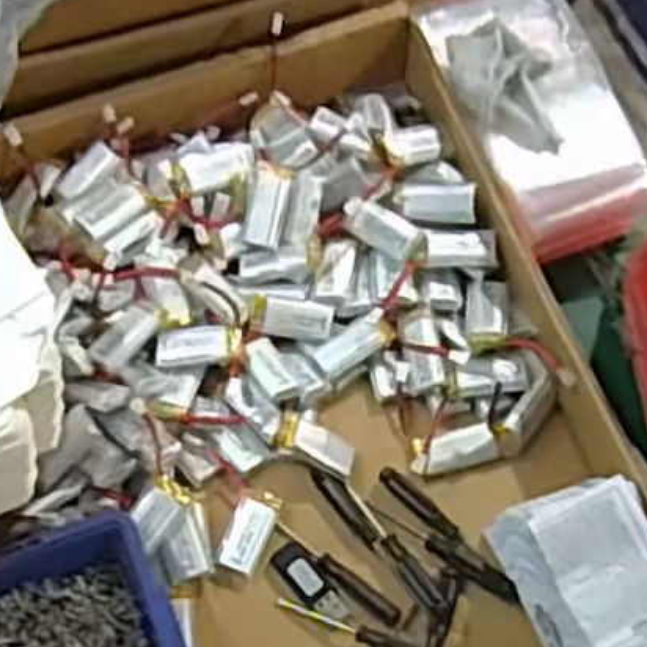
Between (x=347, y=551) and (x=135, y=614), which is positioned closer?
(x=135, y=614)

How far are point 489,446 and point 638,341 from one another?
99 millimetres

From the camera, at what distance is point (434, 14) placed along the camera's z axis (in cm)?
62.3

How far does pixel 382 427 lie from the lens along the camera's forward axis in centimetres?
53.6

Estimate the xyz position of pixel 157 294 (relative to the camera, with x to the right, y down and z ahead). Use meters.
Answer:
(-0.083, -0.014, 0.525)

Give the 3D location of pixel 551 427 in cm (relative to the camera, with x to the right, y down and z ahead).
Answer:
(11.6, 5.4, 54.0)

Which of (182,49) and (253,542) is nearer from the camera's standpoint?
(253,542)

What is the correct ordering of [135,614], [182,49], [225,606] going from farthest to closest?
[182,49] → [225,606] → [135,614]

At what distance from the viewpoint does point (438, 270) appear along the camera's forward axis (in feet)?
1.82

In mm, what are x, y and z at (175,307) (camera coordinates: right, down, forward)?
(-76, -8, 534)

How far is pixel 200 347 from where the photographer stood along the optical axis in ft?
1.70

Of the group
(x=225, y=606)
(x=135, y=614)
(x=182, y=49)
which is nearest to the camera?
(x=135, y=614)

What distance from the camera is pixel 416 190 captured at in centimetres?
54.6

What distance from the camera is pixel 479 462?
0.53 meters

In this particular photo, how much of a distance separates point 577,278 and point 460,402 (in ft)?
0.35

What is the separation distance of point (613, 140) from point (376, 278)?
15.1cm

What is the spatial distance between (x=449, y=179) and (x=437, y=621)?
0.730 ft

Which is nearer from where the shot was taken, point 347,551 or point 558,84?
point 347,551

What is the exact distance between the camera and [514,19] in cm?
61.5

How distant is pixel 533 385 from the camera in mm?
535

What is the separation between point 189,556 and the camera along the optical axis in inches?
19.06

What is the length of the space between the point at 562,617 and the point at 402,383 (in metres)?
0.14

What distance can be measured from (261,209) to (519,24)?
0.19m
